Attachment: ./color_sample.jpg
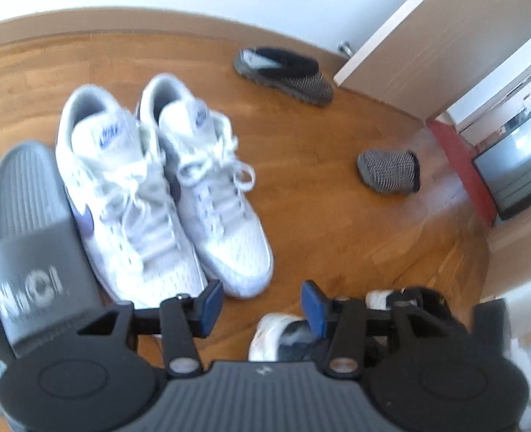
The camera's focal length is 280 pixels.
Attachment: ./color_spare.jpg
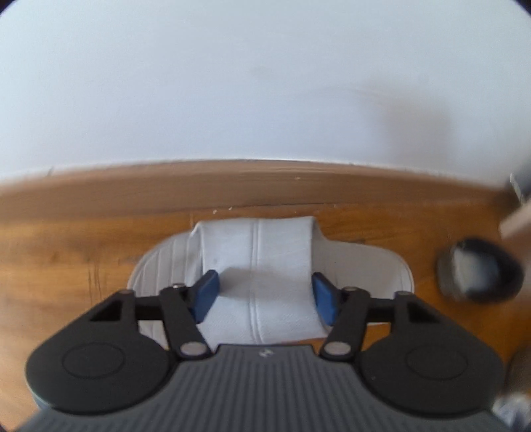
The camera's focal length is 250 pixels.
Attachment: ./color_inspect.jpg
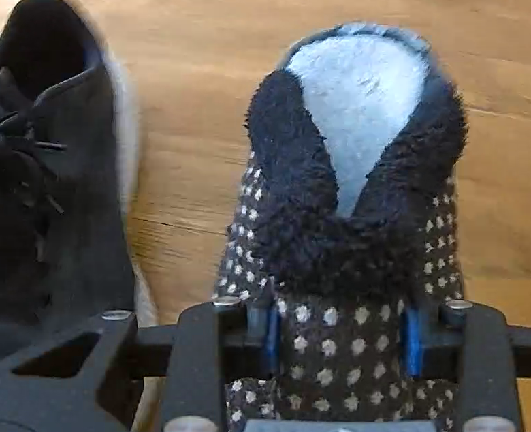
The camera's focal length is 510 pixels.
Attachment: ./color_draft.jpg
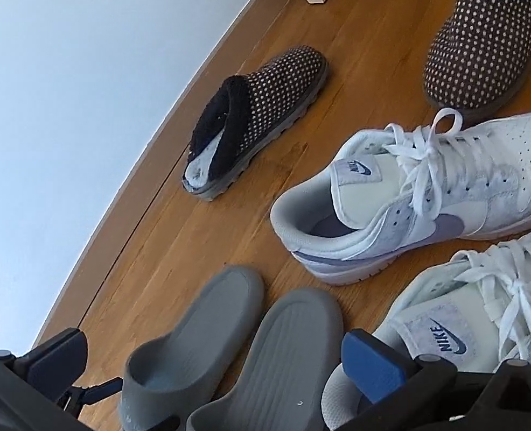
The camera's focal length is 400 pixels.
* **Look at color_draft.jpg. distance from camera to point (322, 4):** 54.7 cm
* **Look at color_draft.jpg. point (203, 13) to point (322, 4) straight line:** 17.9 cm
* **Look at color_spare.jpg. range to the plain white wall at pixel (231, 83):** 14.8 cm
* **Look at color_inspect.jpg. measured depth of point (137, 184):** 25.8 cm
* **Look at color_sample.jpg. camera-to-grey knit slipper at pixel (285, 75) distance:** 49.4 cm
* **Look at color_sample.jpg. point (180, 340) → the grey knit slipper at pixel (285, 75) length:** 53.2 cm
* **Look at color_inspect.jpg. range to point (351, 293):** 11.2 cm
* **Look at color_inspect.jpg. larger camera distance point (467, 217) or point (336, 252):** point (467, 217)
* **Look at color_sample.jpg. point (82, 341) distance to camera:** 5.9 cm
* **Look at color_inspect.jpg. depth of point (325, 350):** 11.2 cm
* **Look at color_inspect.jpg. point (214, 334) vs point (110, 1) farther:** point (110, 1)
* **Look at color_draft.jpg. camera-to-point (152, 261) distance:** 52.0 cm
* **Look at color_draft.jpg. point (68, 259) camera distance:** 55.0 cm
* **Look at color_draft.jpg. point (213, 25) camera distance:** 58.0 cm
